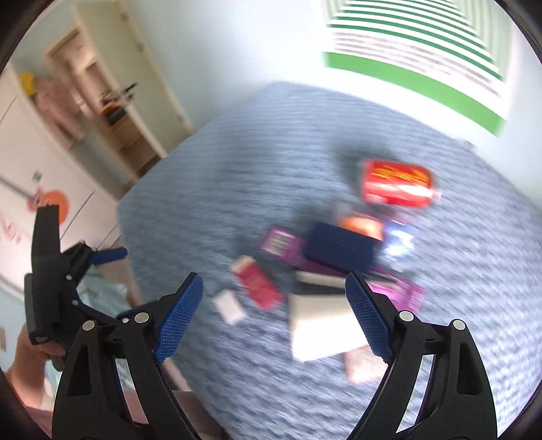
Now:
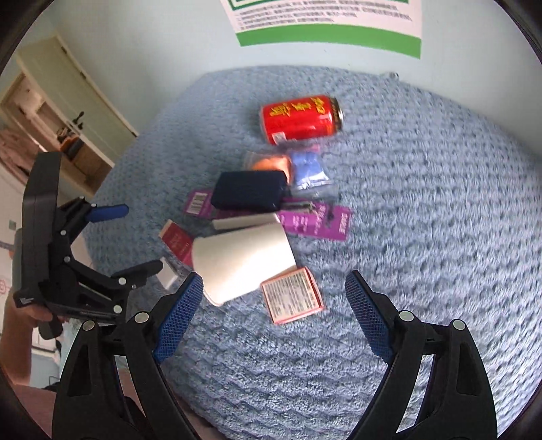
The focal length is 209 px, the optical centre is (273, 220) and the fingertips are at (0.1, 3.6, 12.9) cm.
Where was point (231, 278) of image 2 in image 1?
[317, 340]
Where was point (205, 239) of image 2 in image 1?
[307, 299]
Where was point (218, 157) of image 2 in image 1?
[301, 194]
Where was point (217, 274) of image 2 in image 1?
[307, 334]
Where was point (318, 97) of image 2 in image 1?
[419, 168]
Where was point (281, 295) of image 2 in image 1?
[361, 361]
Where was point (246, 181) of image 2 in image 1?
[338, 239]
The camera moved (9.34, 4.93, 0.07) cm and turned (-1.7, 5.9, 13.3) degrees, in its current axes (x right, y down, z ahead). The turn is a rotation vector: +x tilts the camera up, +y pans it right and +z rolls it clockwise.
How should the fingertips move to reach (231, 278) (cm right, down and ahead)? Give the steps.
Same point in image 1: (317, 340)
Lens distortion: too large to triangulate
Estimated depth: about 17.4 cm
Right of the camera: about -3.7 cm
Down from the camera: about 5.0 cm
From the fingertips = (right, down, depth) - fingertips = (-3.7, 5.0, 17.4) - (0.1, 3.6, 12.9) = (-3.8, 1.4, 4.5) cm
Between the fingers? no
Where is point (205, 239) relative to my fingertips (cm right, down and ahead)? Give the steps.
Same point in image 1: (307, 299)
Lens distortion: small
With the camera's turn undone = (307, 299) rotated by (1.7, -5.9, -13.3) degrees = (301, 284)
Shift in x = 301 - 205 = 96 px
Pixels from centre = 301 - 273 = 28 px
Depth = (focal length * move right - pixels from centre * move ahead) / shift = (209 * 9.34 - 28 * 0.07) / 96 = (1952.06 - 1.96) / 96 = 1950.1 / 96 = 20.3 cm
Right of the camera: about -7.0 cm
Down from the camera: about 1.9 cm
From the fingertips = (right, down, depth) - fingertips = (-7.0, 1.9, 20.3) - (0.1, 3.6, 12.9) = (-7.1, -1.7, 7.4) cm
Between the fingers? no
